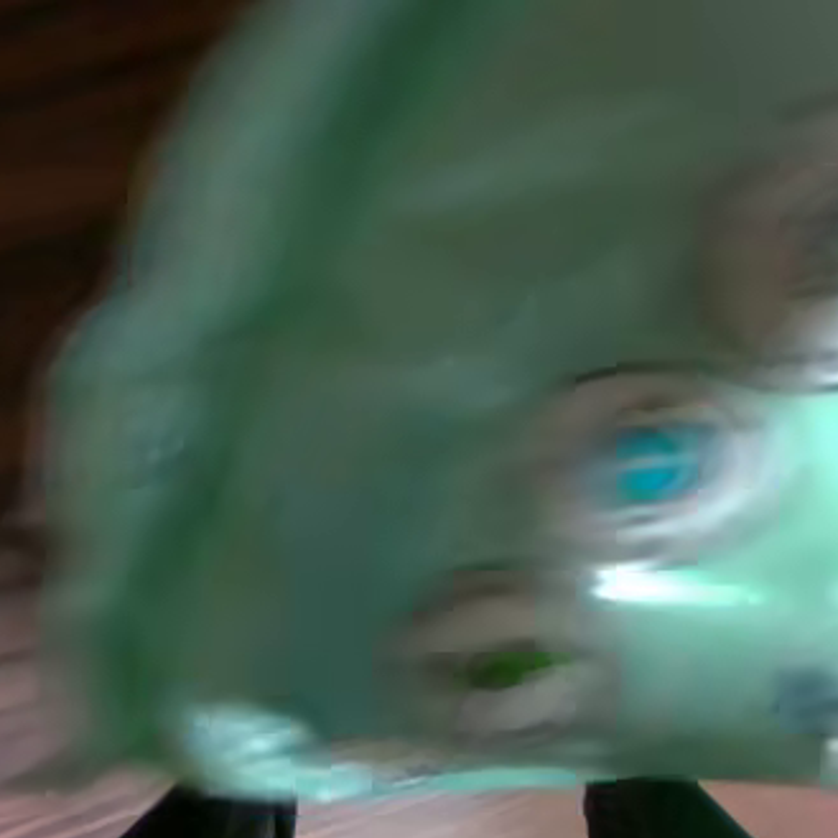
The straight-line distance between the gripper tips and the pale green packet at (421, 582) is 4.0 centimeters.
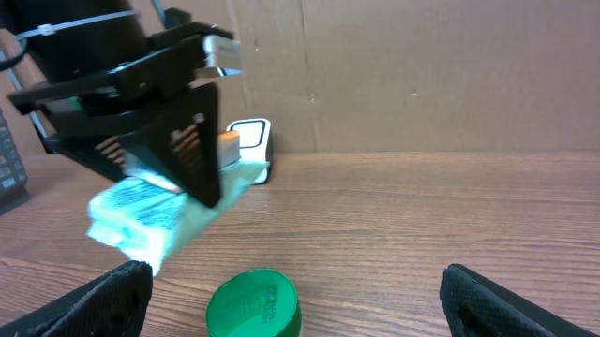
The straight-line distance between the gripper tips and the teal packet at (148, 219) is 10.9 centimeters.
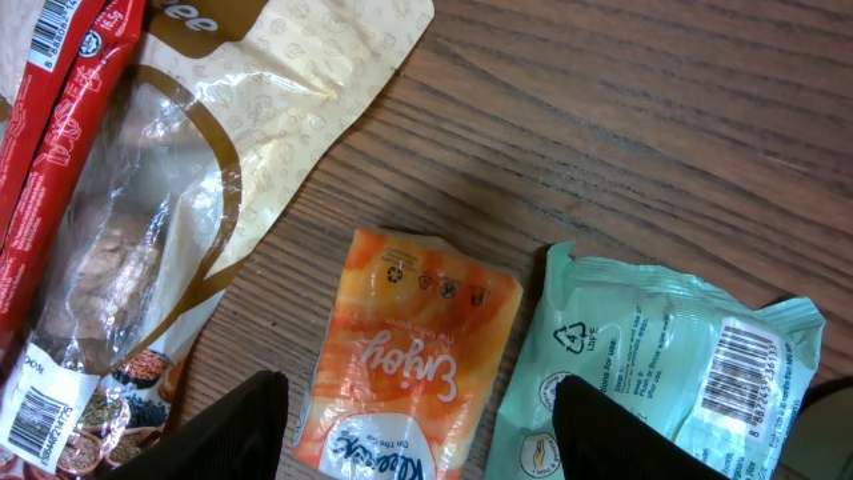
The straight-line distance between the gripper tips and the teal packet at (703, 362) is 8.2 centimeters.
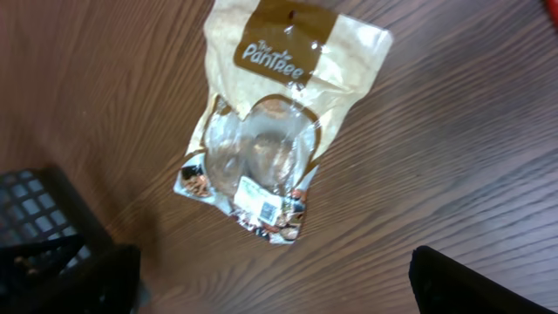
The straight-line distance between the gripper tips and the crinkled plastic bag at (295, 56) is 17.0 centimeters.
